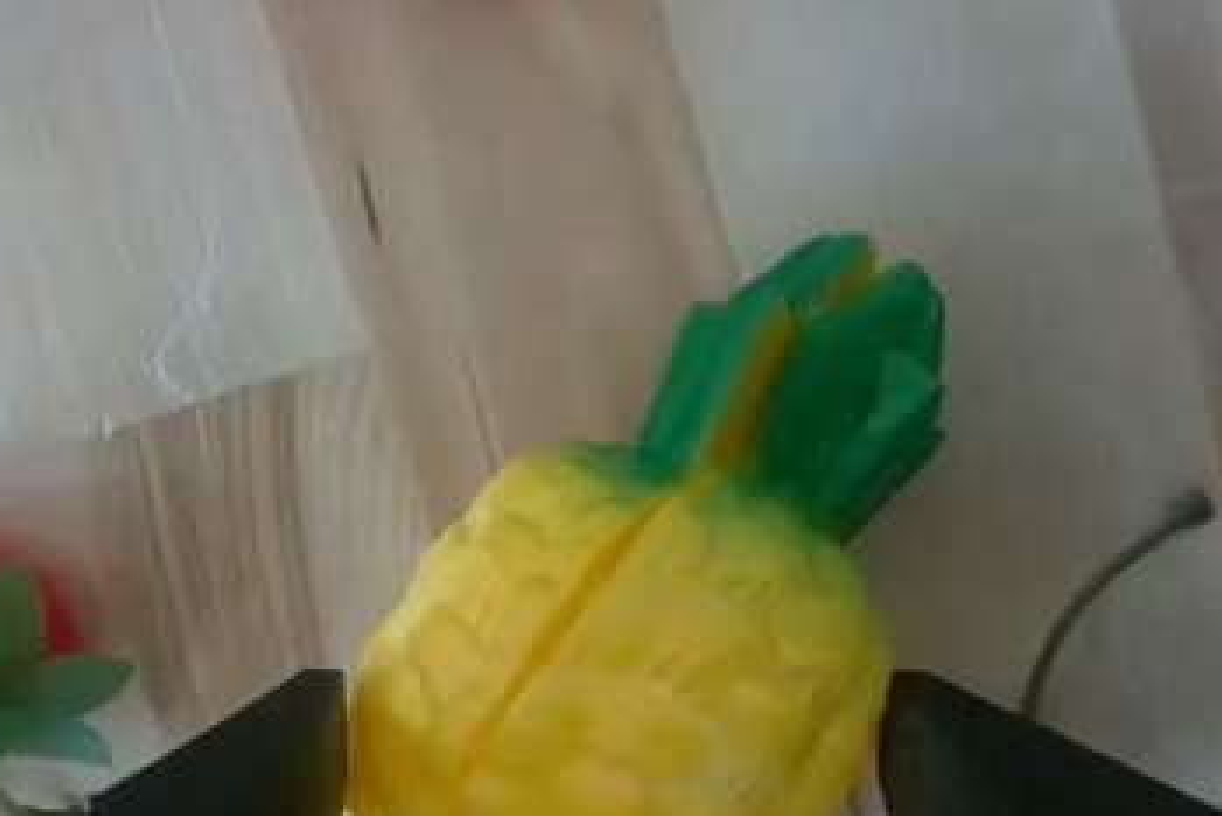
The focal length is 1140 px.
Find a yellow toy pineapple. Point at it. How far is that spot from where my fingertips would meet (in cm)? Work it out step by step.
Where the fingertips would meet: pixel (619, 721), depth ≈ 11.0 cm
Yellow toy pineapple: pixel (625, 674), depth ≈ 9.7 cm
Ahead = object depth − fingertip depth = 9.7 − 11.0 = -1.3 cm
Right of the fingertips ≈ -0.1 cm
Down from the fingertips ≈ -0.6 cm
Straight-line distance = √(ahead² + right² + down²) = √((-1.3)² + (-0.1)² + (-0.6)²) = 1.4 cm
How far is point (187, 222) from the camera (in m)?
0.138
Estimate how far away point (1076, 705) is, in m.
0.128
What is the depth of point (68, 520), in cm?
14.7
